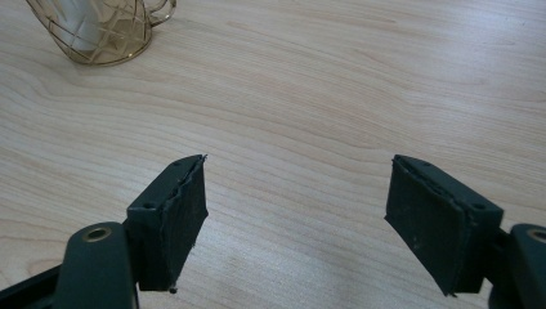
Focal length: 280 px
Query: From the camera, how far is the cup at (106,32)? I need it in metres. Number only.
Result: 0.202
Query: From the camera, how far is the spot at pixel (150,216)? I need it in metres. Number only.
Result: 0.065
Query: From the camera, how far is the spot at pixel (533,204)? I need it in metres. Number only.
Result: 0.149
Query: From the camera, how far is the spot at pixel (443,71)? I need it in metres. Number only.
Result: 0.213
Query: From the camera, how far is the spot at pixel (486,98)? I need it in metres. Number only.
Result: 0.196
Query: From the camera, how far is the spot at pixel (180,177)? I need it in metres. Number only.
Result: 0.082
